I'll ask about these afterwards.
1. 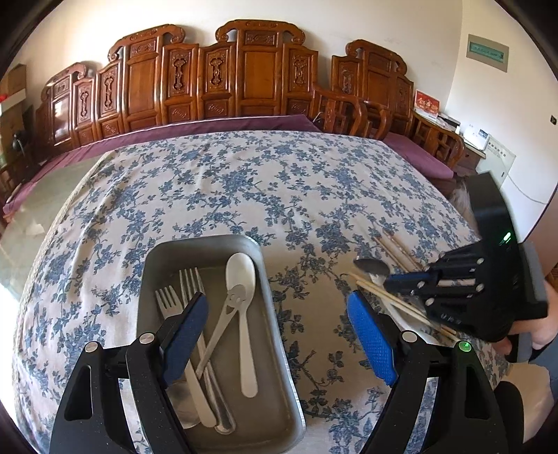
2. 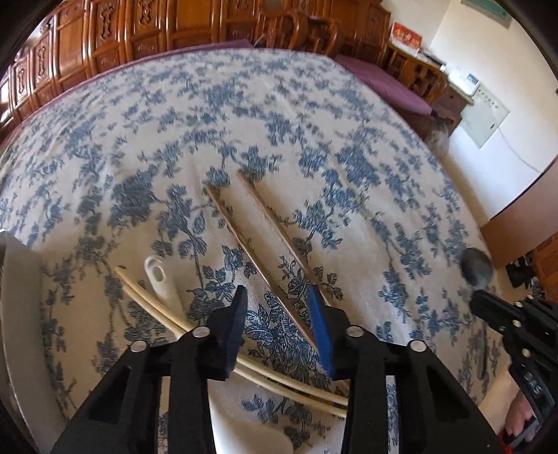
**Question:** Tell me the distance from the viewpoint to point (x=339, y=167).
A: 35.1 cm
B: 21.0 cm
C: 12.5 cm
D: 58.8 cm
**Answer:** B: 21.0 cm

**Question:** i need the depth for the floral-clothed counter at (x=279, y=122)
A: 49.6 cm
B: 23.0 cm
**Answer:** B: 23.0 cm

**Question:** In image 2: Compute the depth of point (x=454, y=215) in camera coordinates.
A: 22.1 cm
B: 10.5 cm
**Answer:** A: 22.1 cm

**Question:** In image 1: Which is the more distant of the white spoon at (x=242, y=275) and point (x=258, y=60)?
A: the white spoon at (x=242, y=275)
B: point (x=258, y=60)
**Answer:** B: point (x=258, y=60)

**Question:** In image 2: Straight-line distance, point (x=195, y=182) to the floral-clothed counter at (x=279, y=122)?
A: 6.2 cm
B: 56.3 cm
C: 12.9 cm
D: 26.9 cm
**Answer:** C: 12.9 cm

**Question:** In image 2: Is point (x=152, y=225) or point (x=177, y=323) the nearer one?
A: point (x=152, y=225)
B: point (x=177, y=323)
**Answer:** B: point (x=177, y=323)

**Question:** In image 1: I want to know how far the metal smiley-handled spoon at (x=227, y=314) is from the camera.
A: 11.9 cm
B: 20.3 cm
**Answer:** B: 20.3 cm

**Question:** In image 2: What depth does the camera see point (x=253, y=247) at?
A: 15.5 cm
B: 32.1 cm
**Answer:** A: 15.5 cm

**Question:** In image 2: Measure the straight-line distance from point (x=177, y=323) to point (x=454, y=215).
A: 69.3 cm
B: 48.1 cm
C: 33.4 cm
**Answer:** C: 33.4 cm

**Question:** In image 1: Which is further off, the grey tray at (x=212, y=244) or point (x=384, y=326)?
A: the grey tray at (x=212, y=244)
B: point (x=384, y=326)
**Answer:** A: the grey tray at (x=212, y=244)

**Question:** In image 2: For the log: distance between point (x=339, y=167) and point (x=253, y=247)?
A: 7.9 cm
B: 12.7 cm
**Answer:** B: 12.7 cm

